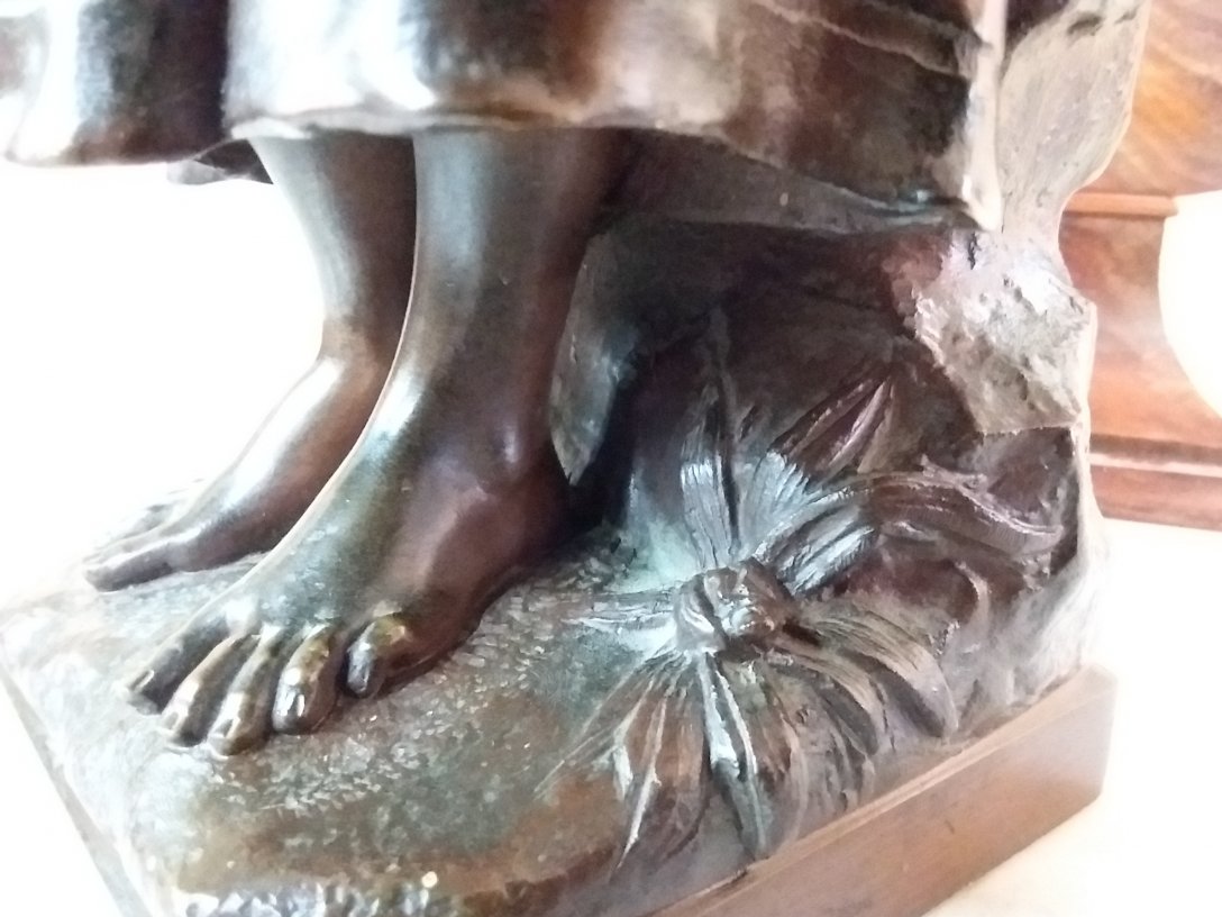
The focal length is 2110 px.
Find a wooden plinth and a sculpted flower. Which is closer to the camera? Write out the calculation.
Wooden plinth: at (1157, 390), depth ≈ 40.3 cm
Sculpted flower: at (777, 629), depth ≈ 23.3 cm
Comparison: 23.3 < 40.3
Answer: sculpted flower
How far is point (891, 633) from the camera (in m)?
0.24
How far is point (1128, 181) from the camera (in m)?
0.40
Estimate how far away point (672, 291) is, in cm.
27.6
